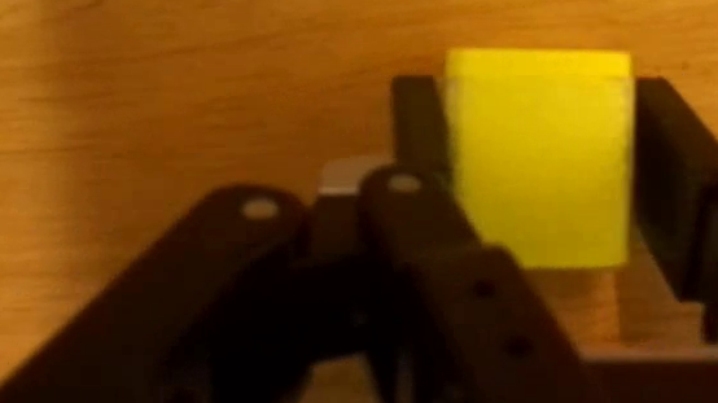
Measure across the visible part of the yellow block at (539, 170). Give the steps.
Real size: about 3.6 cm
Edges: (539, 49), (539, 268)
Size in the image = 268 - 49 = 219 px
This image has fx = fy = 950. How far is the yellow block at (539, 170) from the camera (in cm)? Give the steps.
Depth = focal length * real size / size in the image = 950 * 3.6 / 219 = 15.6 cm
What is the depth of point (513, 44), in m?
0.18
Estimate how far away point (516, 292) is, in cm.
9.7
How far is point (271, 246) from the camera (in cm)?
11.1
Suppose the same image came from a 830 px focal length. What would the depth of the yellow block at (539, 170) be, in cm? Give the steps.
Depth = focal length * real size / size in the image = 830 * 3.6 / 219 = 13.6 cm
